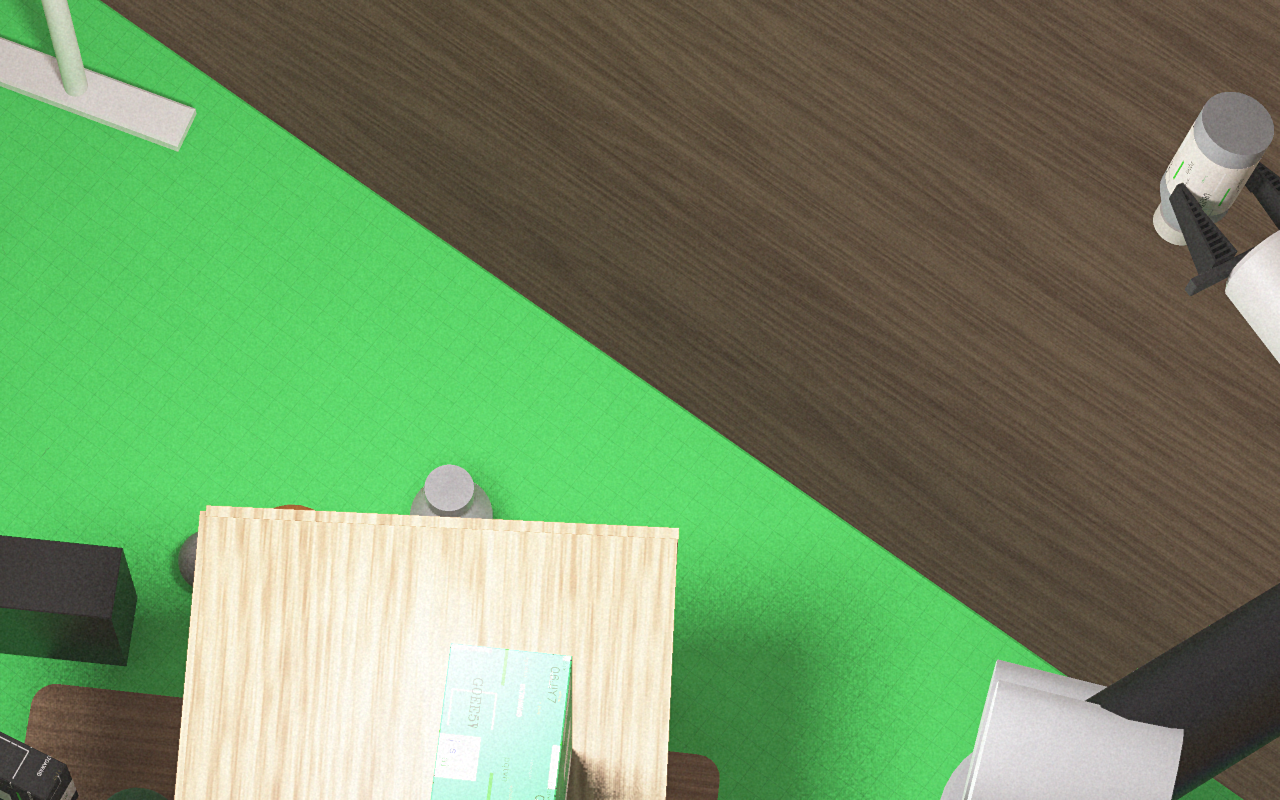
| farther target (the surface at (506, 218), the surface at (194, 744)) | the surface at (506, 218) |
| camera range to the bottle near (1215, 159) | 2.43 metres |
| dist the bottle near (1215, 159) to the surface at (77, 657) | 0.79 metres |
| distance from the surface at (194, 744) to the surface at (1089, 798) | 0.50 metres |
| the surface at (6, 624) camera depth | 2.61 metres |
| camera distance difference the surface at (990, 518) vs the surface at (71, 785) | 0.90 metres |
